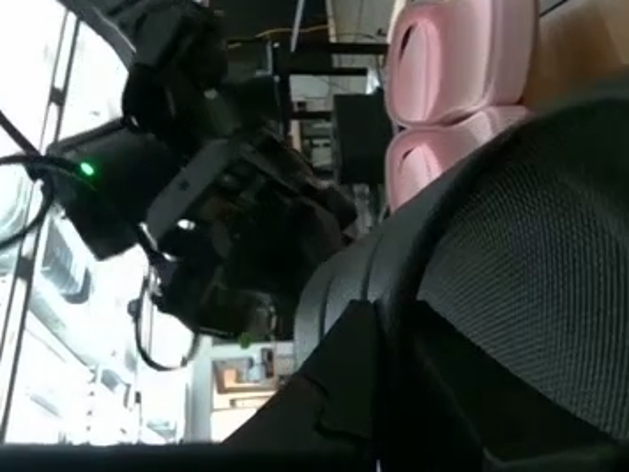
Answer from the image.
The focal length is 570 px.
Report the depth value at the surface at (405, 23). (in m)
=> 0.458 m
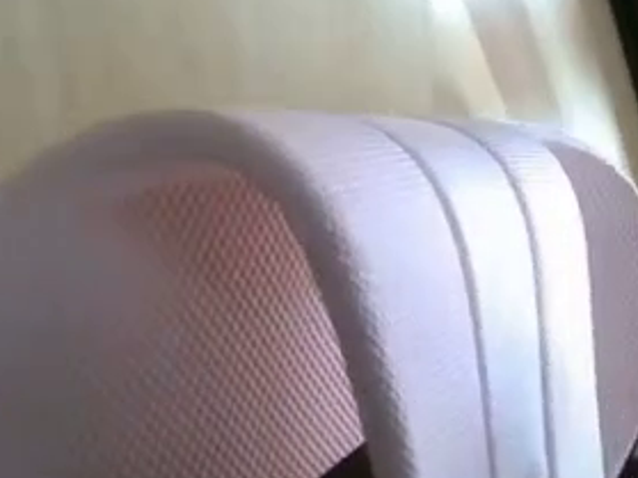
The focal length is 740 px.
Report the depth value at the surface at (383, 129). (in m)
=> 0.092 m
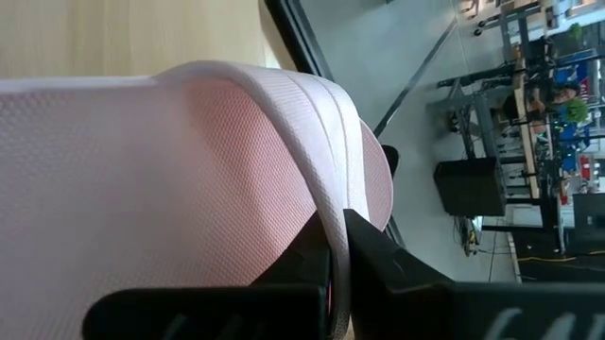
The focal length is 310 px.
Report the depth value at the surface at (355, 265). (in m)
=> 0.077 m
